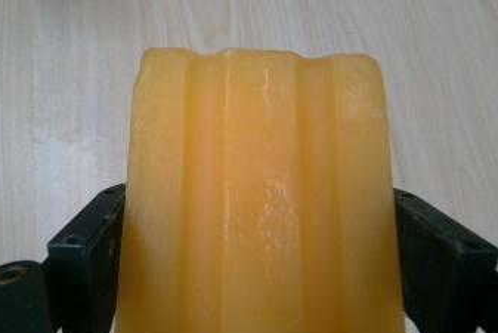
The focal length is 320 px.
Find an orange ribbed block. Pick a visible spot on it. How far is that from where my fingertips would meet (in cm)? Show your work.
Where the fingertips would meet: pixel (246, 196), depth: about 11.2 cm
Orange ribbed block: pixel (259, 274), depth: about 7.5 cm
Forward = object depth - fingertip depth = 7.5 - 11.2 = -3.7 cm
Right of the fingertips: about 0.0 cm
Down from the fingertips: about 1.6 cm
Distance = sqrt(forward^2 + right^2 + down^2) = sqrt((-3.7)^2 + 0.0^2 + 1.6^2) = 4.0 cm
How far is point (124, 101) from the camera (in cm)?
24.2
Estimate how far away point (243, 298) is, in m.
0.074
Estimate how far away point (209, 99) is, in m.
0.084
